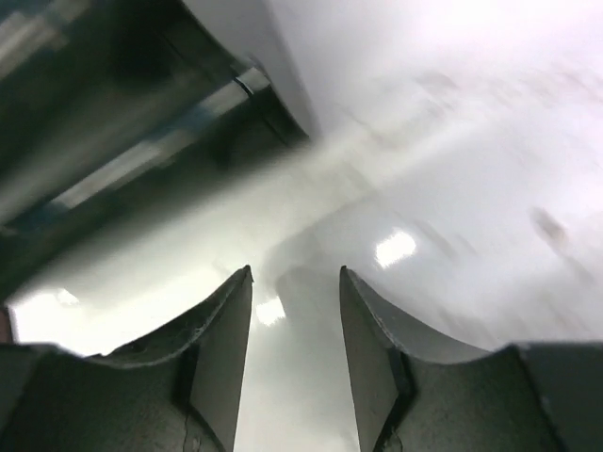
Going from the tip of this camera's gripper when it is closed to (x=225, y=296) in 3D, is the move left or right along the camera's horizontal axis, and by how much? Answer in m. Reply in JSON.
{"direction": "left", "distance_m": 0.021}

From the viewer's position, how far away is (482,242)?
0.139 metres

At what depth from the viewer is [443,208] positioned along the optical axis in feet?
0.479

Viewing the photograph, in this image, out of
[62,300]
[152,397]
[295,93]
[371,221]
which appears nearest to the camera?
[152,397]

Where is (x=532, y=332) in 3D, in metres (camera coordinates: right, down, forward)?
(0.083, 0.038, 0.129)

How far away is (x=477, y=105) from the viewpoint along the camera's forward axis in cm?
14.7

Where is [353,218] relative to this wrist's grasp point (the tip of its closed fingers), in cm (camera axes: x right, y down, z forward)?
(2.5, -2.4, 0.9)

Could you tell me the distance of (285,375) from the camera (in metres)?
0.159

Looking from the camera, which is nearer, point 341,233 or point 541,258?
point 541,258

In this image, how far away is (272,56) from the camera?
7.25 inches

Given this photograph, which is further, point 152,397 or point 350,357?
point 350,357

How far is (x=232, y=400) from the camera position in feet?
0.364

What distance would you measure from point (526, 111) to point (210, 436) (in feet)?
0.502

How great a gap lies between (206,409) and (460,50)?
0.161m

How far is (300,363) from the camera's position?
15.7 centimetres

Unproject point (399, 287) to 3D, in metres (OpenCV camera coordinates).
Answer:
(0.040, 0.024, 0.148)

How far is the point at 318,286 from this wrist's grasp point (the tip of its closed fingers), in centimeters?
1.5

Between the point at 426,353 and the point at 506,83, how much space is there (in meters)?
0.124

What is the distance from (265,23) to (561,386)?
0.660 ft

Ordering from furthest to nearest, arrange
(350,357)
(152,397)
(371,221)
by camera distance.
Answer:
(371,221) > (350,357) > (152,397)

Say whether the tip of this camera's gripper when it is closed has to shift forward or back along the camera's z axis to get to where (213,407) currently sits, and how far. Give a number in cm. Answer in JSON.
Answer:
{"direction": "back", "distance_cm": 6.1}

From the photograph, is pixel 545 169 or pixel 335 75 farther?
pixel 335 75

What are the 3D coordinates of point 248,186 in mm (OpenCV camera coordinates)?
(-25, -19, 179)

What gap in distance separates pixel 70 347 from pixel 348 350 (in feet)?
0.537

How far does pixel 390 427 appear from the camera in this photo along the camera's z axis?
0.243 feet

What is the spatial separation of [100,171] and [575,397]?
0.149 meters

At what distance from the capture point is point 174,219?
19.0 centimetres
